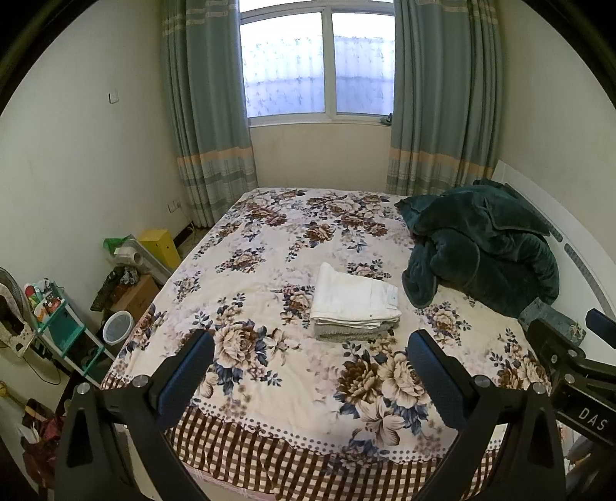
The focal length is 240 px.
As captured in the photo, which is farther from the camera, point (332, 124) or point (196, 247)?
point (332, 124)

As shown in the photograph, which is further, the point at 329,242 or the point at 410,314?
the point at 329,242

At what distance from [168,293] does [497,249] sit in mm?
1491

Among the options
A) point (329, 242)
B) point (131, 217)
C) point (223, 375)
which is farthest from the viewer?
point (131, 217)

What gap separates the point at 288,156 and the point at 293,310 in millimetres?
1418

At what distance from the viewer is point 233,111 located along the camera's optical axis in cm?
157.6

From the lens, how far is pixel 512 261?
0.764 meters

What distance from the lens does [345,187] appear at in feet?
6.089

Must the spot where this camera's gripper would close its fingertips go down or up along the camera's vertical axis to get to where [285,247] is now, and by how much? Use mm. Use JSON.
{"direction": "up", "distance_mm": 96}

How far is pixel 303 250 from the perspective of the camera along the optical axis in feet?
3.699

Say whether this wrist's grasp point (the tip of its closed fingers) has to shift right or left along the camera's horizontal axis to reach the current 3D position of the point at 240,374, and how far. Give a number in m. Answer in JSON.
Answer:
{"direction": "left", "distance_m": 0.215}

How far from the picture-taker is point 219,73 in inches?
52.75

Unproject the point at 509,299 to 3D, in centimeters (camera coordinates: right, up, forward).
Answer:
(85.2, -16.7, 72.3)

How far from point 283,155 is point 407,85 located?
113.8 centimetres

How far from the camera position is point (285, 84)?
5.124 ft

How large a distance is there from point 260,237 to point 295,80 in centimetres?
140.5

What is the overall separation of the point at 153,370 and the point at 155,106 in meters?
2.074

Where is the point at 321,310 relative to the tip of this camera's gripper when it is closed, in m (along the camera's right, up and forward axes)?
(0.037, -0.120, 0.581)

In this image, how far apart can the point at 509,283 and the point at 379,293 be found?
2.035 ft

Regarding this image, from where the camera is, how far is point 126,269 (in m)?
1.327

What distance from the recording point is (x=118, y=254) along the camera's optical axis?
1240 mm

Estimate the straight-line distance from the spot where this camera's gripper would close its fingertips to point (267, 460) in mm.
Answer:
582

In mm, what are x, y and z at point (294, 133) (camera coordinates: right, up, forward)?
(-116, 1005, 1674)

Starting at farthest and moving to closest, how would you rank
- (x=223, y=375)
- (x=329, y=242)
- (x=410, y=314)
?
1. (x=329, y=242)
2. (x=410, y=314)
3. (x=223, y=375)

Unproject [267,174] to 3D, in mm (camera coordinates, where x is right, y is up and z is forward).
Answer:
(-364, 749, 1945)

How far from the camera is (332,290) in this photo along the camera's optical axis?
0.776 meters

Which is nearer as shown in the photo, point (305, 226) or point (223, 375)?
point (223, 375)
